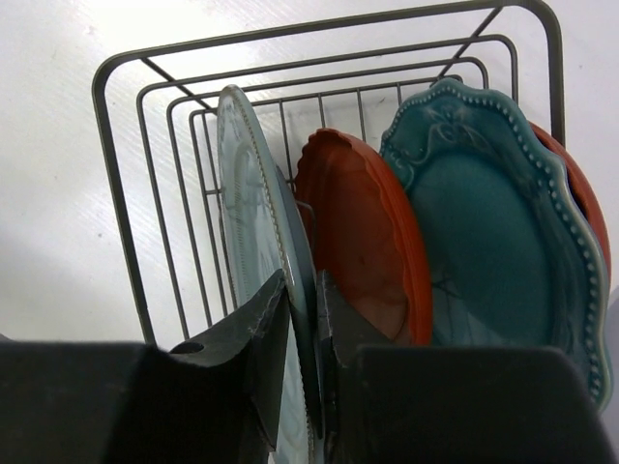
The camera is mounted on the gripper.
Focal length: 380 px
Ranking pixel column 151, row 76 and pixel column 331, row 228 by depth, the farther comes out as pixel column 151, row 76.
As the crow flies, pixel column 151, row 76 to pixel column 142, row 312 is 19.0 centimeters.
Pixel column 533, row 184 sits 14.9 centimeters from the camera.
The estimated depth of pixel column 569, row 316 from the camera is 14.8 centimeters.
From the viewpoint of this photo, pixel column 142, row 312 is 23.6 centimeters away.
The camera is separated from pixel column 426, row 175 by 24.6 centimeters.
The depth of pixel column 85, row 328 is 34.7 centimeters.
